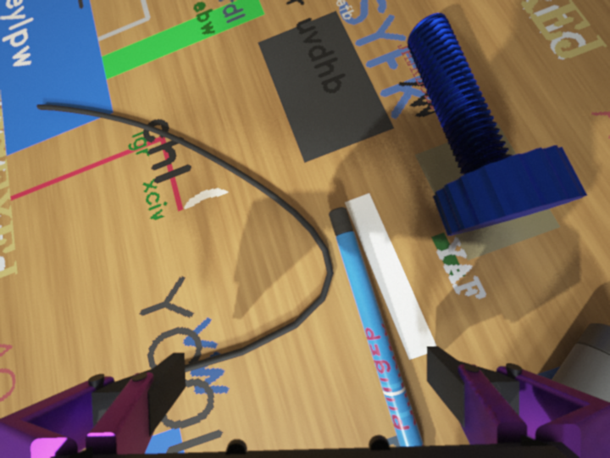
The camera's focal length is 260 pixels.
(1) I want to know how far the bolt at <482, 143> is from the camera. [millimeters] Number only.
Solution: 109
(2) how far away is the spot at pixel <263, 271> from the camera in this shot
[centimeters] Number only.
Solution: 14.1
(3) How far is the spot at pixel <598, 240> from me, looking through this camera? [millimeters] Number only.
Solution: 126
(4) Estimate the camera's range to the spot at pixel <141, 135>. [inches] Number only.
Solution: 6.6
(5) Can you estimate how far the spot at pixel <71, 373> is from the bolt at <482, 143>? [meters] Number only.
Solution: 0.238
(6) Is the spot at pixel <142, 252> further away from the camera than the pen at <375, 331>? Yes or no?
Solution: yes
